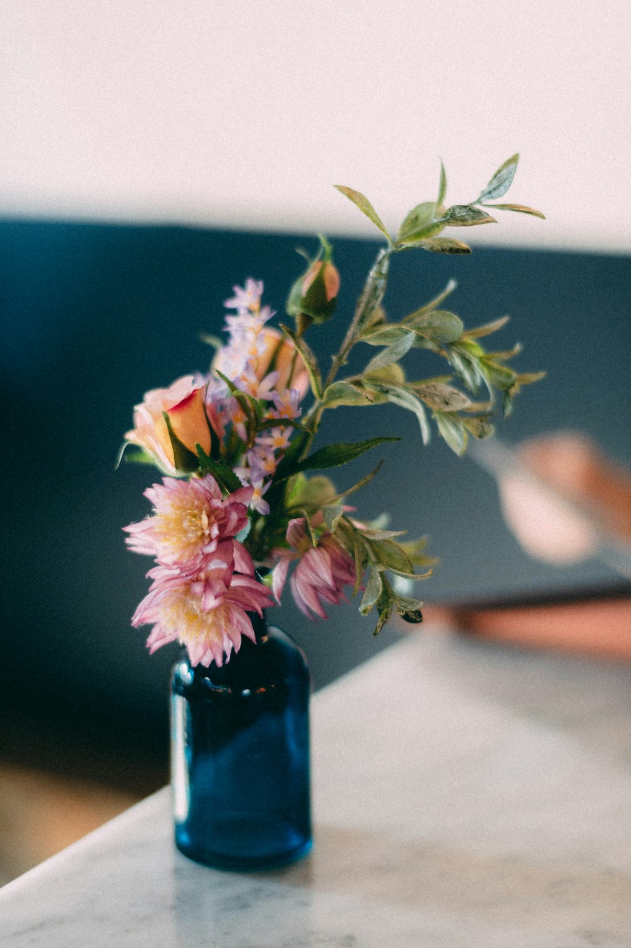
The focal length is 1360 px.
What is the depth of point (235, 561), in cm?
55.8
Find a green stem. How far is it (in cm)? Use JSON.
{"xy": [351, 336], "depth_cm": 59.6}
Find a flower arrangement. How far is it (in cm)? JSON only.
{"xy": [271, 439], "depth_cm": 57.5}
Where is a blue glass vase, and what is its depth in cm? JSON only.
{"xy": [243, 755], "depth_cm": 59.1}
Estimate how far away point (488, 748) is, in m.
0.752
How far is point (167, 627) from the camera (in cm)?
55.6
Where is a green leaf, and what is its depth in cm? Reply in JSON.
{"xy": [339, 454], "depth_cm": 57.6}
